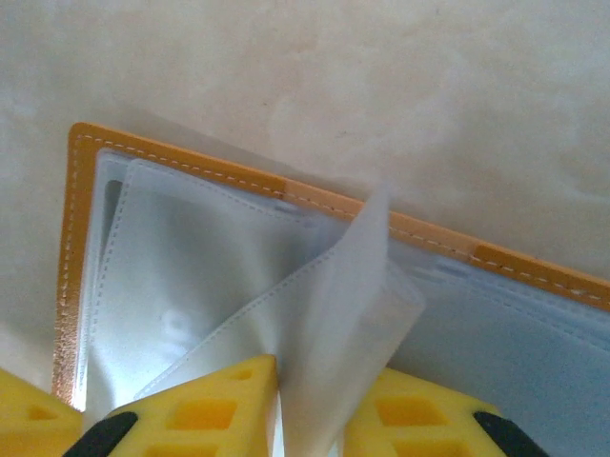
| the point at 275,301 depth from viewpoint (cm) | 9 |
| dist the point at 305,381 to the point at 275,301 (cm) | 2 |
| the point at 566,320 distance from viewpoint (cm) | 7 |
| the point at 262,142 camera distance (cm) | 9 |
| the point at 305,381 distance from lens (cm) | 8 |
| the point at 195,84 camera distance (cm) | 9 |
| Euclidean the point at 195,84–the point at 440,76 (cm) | 6 |
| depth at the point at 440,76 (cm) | 8 |
